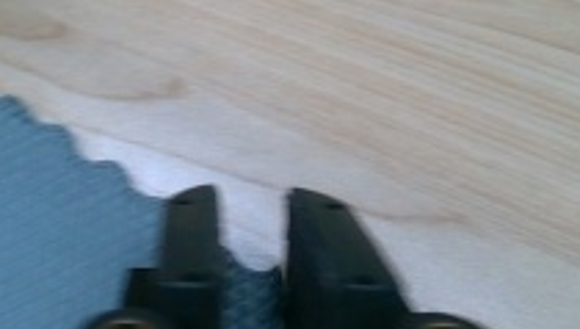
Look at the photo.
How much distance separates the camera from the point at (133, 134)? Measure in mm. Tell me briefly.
127 millimetres, roughly.
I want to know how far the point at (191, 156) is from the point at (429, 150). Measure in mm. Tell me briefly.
Straight line: 50 millimetres.
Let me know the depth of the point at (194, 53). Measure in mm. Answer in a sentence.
That's 140 millimetres.
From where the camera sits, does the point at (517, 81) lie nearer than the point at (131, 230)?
no
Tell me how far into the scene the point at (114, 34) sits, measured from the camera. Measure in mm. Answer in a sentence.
That's 141 millimetres.
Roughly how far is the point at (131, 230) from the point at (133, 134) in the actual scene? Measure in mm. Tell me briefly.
roughly 33 millimetres
